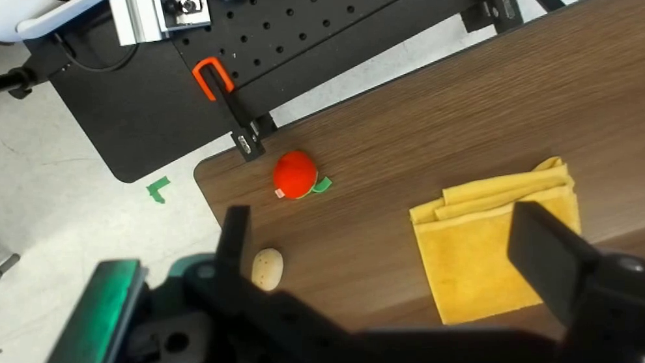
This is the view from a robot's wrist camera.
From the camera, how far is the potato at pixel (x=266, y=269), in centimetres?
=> 59.0 cm
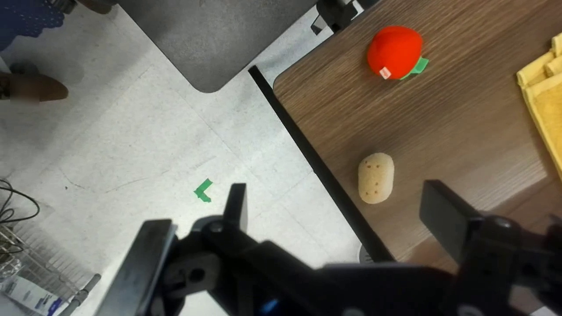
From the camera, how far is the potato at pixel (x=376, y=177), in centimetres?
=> 35.3 cm
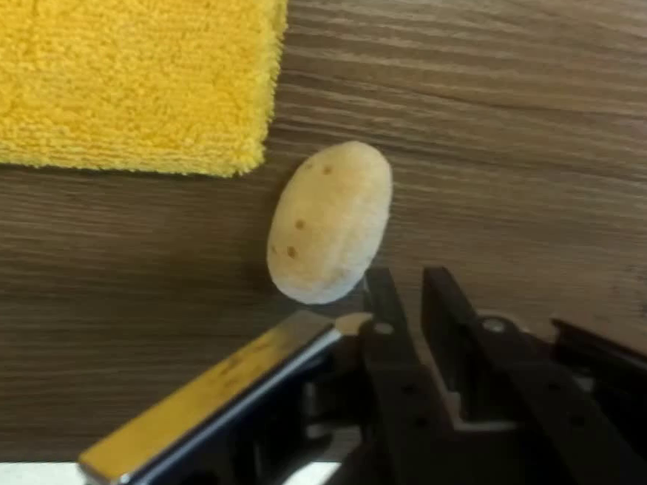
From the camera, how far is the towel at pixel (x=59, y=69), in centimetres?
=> 17.2 cm
